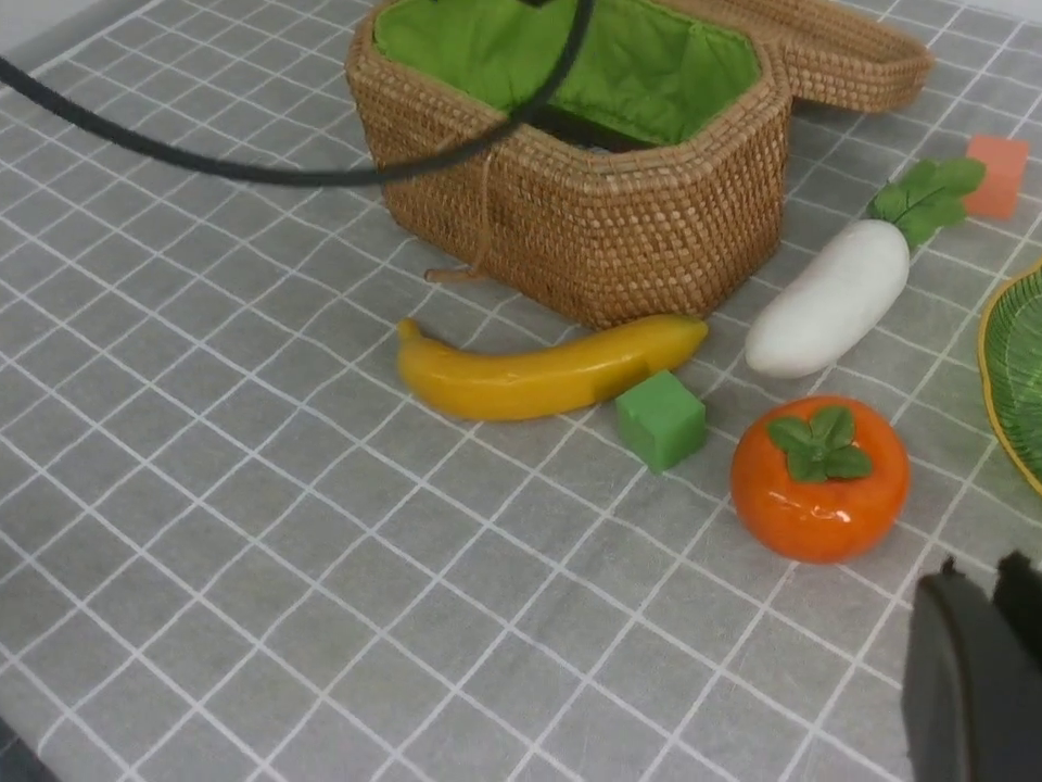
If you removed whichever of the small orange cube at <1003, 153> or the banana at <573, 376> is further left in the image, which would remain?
the small orange cube
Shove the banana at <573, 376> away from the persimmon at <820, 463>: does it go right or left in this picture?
left
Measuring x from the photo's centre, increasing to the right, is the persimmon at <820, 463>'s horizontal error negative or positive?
positive
